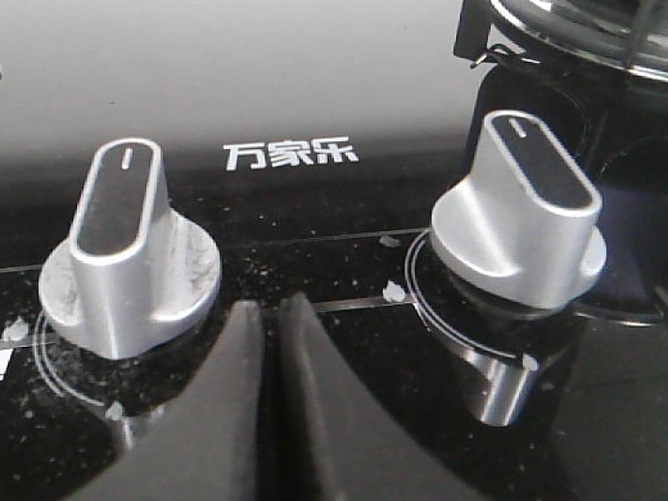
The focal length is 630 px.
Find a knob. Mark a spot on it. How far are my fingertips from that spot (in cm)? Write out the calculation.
Where the fingertips would meet: pixel (271, 346), depth ≈ 11.6 cm
Knob: pixel (131, 279), depth ≈ 12.9 cm
Forward = object depth - fingertip depth = 12.9 - 11.6 = 1.3 cm
Right of the fingertips ≈ -2.8 cm
Down from the fingertips ≈ -1.0 cm
Straight-line distance = √(forward² + right² + down²) = √(1.3² + (-2.8)² + (-1.0)²) = 3.2 cm
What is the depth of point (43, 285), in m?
0.150
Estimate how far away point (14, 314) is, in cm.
17.2
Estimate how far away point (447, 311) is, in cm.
17.2
